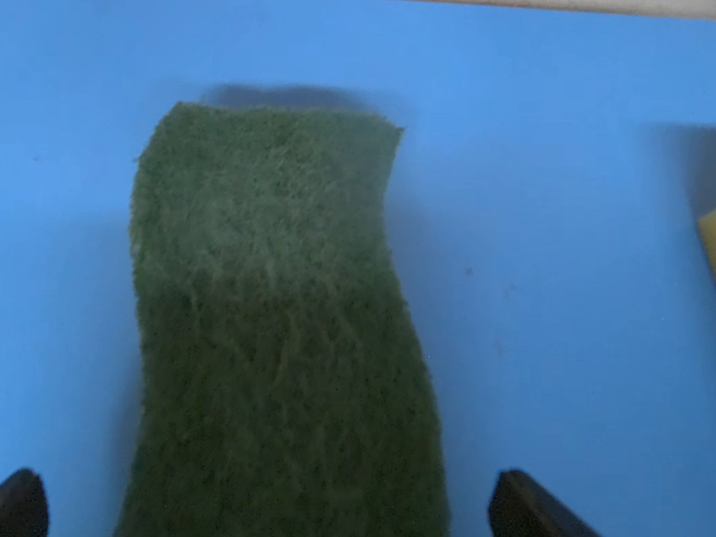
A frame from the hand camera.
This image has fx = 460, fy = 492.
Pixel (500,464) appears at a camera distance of 5 inches.
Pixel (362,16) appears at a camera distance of 7 inches.
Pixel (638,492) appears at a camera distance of 5 inches.
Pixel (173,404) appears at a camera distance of 4 inches.
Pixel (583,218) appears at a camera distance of 6 inches.
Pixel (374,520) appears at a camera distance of 4 inches.
